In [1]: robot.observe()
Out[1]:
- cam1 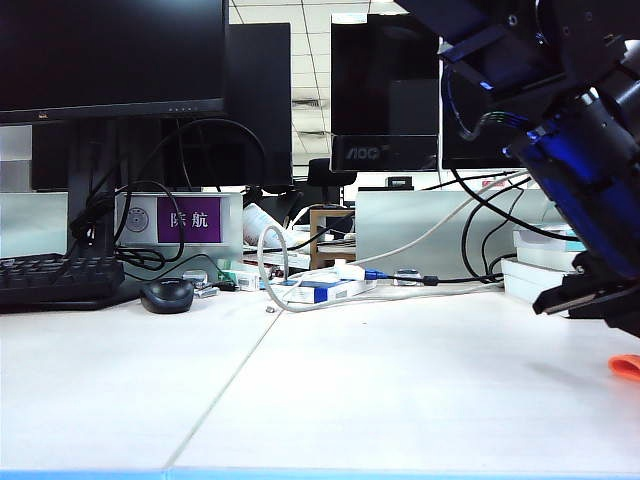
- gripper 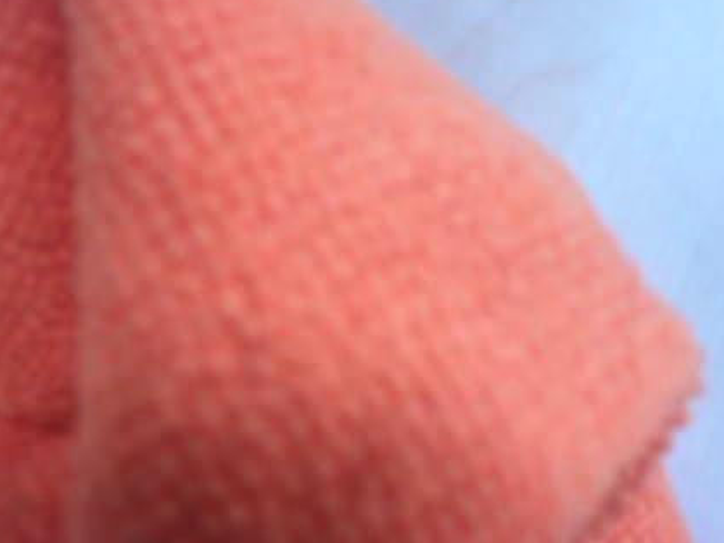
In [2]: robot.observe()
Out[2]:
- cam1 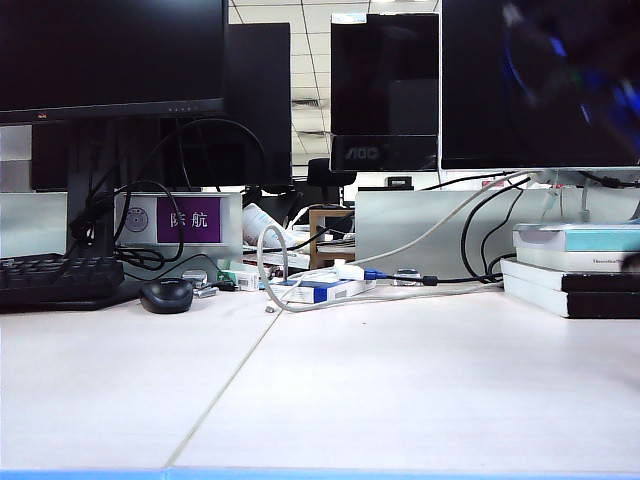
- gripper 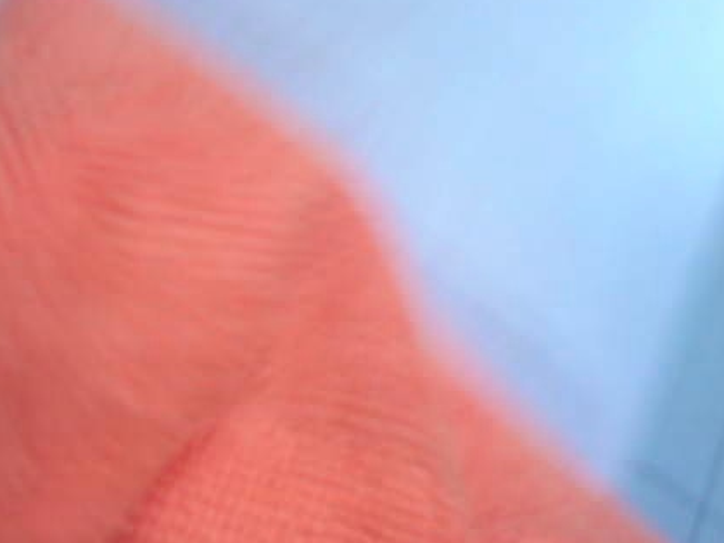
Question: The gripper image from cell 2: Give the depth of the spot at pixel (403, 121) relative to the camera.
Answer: 176 mm

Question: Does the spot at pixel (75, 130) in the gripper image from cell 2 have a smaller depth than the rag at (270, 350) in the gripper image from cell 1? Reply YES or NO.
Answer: NO

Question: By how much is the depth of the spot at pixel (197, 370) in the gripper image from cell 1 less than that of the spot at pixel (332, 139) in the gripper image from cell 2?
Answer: 108 mm

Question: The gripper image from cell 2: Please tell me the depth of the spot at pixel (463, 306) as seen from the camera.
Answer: 176 mm

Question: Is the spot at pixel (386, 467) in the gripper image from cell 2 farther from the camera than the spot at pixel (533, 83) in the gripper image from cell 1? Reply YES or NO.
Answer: NO

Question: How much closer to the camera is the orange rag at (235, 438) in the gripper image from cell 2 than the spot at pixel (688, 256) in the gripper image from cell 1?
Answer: 34 mm

